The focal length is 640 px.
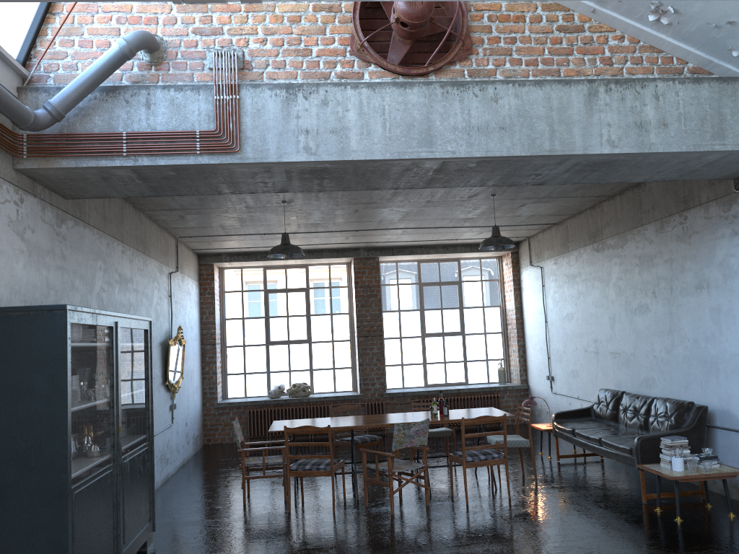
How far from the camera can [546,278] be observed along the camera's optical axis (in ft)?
40.4

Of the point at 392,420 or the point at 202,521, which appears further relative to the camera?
the point at 392,420

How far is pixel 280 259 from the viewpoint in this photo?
13397mm

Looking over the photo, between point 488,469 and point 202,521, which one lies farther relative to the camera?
point 488,469

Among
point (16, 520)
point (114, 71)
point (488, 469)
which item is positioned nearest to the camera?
point (16, 520)

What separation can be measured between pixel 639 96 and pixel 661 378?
432 centimetres

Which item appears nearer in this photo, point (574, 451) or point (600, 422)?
point (600, 422)

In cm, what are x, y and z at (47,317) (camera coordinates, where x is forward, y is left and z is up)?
(443, 223, -28)

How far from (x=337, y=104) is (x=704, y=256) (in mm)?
4755

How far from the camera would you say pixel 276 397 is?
1340 centimetres

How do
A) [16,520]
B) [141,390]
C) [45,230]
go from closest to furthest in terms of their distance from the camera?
[16,520], [45,230], [141,390]

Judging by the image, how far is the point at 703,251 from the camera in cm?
739

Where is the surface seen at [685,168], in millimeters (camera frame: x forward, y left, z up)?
(6148, -3040, 1043)

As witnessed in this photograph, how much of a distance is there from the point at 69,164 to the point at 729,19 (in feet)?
17.6

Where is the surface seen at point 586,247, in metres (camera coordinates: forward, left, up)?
(10.49, -3.55, 0.49)

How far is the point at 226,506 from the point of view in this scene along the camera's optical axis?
7.87 metres

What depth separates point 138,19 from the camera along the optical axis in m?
5.35

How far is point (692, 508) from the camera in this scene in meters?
6.73

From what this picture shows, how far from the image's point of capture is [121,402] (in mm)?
5722

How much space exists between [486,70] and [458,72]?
0.24 m

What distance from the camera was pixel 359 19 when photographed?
5.91 meters

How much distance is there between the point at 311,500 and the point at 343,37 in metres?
5.44

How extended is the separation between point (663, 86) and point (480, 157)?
5.79 ft
